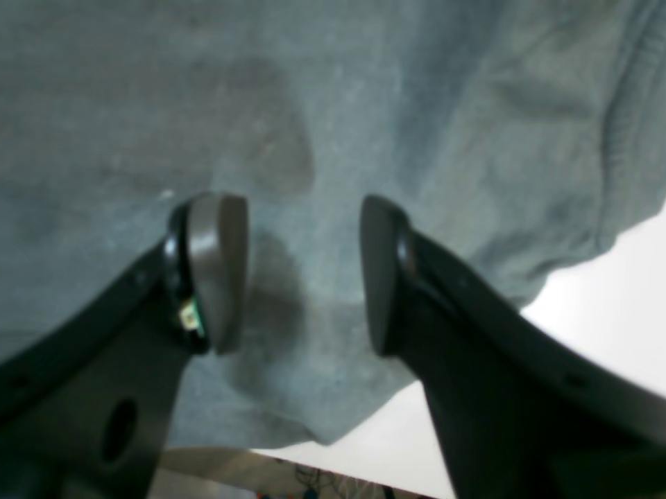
The distance between the lens and the surface at column 318, row 267 is 14.6 centimeters.
In the depth comparison of the surface at column 173, row 183 and the surface at column 570, row 209, the closer one is the surface at column 173, row 183.
Between the surface at column 195, row 457 and the surface at column 524, row 113, the one lying at greater depth is the surface at column 195, row 457.
The picture puts the surface at column 263, row 371 at a depth of 15.6 centimeters.
The distance between the lens and the surface at column 412, row 34 is 12.1 centimeters.
The surface at column 524, row 113 lies at a distance from the surface at column 195, row 457 of about 137.4 centimeters.
